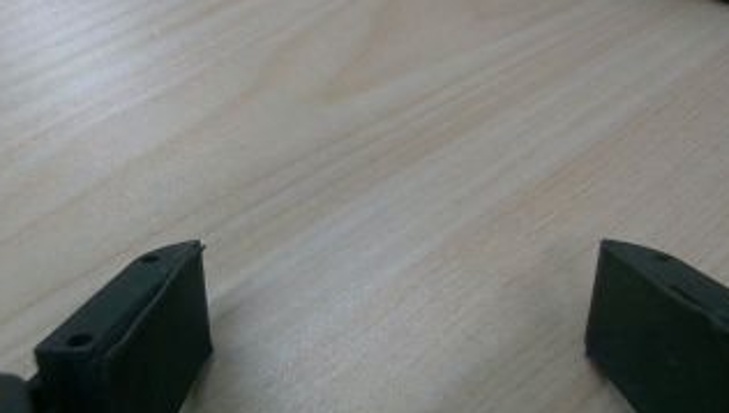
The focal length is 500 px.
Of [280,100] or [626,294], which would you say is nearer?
[626,294]

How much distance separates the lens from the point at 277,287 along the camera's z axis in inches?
4.40

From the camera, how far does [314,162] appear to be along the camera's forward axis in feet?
0.427

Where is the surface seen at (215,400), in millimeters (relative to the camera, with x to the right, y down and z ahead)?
(-30, 39, 98)

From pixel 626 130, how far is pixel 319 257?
0.092 metres

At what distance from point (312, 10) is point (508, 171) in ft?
0.267

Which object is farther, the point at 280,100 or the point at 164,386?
the point at 280,100

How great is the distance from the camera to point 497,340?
10.7 cm

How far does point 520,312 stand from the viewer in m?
0.110

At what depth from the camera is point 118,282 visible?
2.91 inches

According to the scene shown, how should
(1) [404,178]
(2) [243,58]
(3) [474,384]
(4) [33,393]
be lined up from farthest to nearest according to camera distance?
(2) [243,58]
(1) [404,178]
(3) [474,384]
(4) [33,393]

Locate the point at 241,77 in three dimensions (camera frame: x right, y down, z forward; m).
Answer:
(-0.035, -0.037, 0.145)

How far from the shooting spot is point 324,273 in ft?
0.374

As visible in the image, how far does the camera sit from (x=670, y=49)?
0.514 feet

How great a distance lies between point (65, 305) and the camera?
0.107m

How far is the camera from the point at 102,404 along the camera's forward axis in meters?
0.060

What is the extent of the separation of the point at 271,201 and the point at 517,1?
108mm

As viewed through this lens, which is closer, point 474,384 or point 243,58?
point 474,384

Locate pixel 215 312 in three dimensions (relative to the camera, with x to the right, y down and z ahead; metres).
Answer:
(-0.033, 0.023, 0.108)

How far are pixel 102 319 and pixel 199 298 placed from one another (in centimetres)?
2.2

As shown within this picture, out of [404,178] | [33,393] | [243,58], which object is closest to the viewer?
[33,393]

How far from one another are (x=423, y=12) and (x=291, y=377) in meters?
0.119
